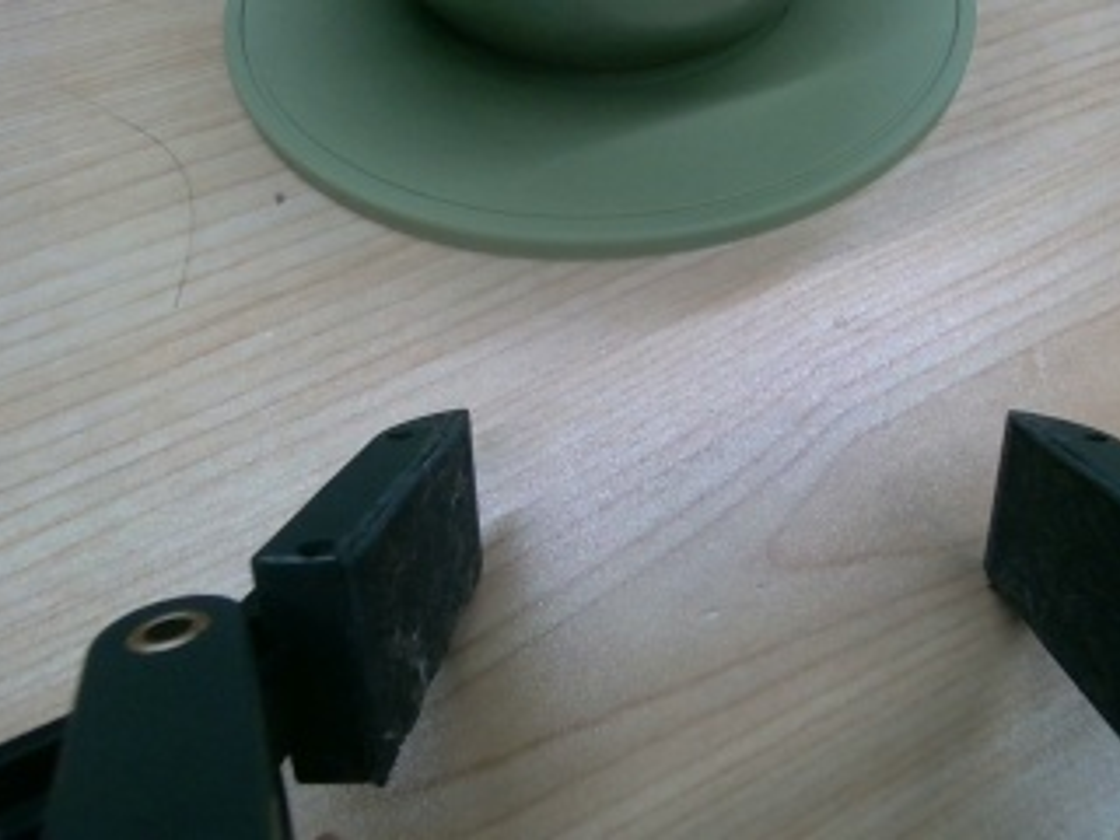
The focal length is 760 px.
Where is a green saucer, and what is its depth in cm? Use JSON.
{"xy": [502, 152], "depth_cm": 13.9}
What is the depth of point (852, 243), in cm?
13.3
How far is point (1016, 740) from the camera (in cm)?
9.4
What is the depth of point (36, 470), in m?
0.112
